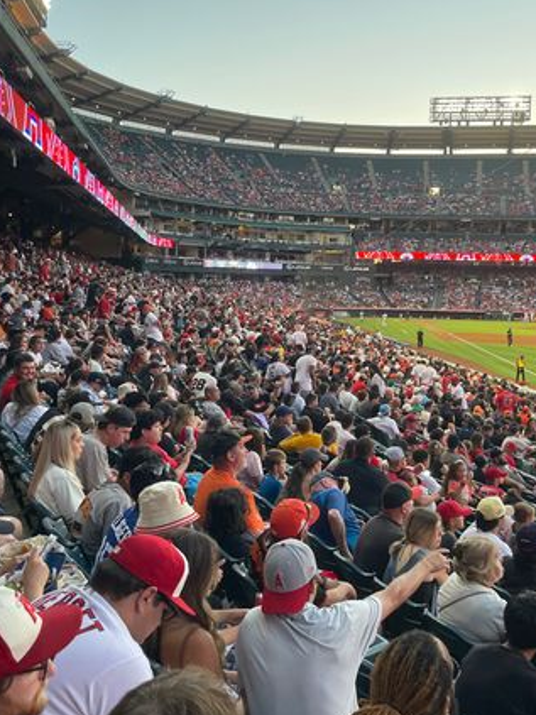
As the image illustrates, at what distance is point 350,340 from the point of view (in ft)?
111

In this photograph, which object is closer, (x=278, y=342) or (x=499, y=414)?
(x=499, y=414)

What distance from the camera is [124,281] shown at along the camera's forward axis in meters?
39.3

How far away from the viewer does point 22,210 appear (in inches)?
1511

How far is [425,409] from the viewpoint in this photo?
18507mm

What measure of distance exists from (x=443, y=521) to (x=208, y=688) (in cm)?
647

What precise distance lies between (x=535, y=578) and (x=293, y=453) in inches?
183

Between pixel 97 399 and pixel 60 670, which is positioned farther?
pixel 97 399

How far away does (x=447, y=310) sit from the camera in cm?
7066

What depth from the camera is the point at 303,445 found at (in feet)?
32.8

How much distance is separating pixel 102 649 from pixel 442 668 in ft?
4.03

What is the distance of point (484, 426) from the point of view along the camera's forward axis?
15.7m

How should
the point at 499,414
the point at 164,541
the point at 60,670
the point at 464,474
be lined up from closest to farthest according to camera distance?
the point at 60,670 < the point at 164,541 < the point at 464,474 < the point at 499,414

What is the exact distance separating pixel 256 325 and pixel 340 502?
25.0 meters

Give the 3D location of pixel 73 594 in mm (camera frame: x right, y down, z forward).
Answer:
(-751, 915, 2939)

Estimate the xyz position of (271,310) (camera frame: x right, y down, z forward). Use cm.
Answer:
(26, -331, 5039)

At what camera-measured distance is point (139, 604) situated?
303 cm

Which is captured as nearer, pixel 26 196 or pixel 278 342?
pixel 278 342

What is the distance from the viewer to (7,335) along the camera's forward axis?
15.4 meters

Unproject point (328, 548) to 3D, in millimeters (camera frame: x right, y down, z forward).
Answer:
(533, 1648, 6379)

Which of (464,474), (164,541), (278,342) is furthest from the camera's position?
(278,342)

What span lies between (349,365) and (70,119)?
16634mm

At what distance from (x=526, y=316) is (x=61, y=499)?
67.3m
